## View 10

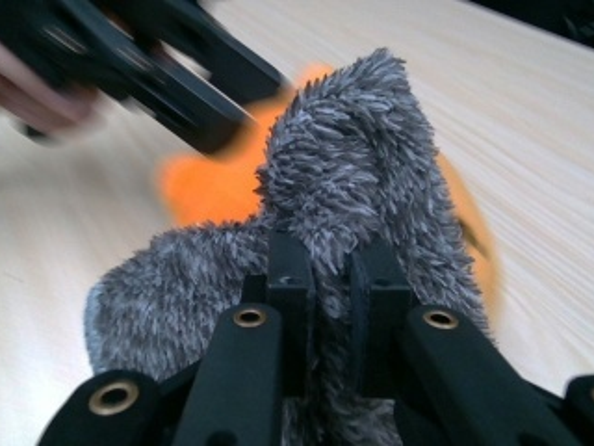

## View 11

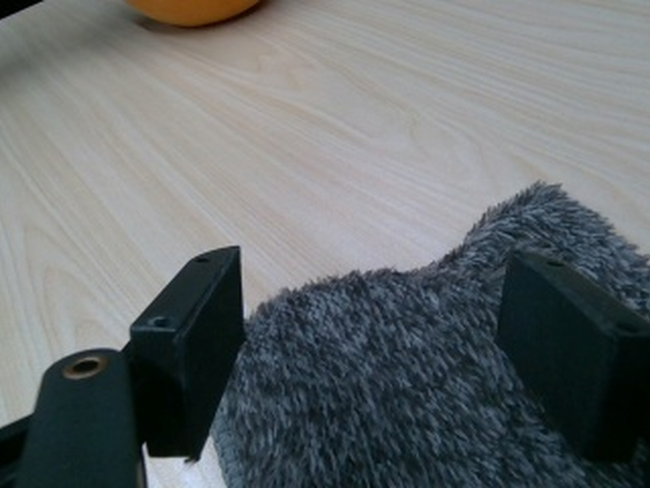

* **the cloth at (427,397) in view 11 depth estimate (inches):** 4.6
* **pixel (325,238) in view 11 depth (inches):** 7.4
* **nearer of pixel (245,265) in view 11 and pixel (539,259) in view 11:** pixel (539,259) in view 11
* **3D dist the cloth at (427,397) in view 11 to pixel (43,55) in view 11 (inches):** 16.7
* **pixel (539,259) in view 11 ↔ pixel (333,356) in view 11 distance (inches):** 2.4
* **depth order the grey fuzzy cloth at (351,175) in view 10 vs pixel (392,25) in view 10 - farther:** pixel (392,25) in view 10
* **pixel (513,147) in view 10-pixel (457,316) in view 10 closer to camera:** pixel (457,316) in view 10
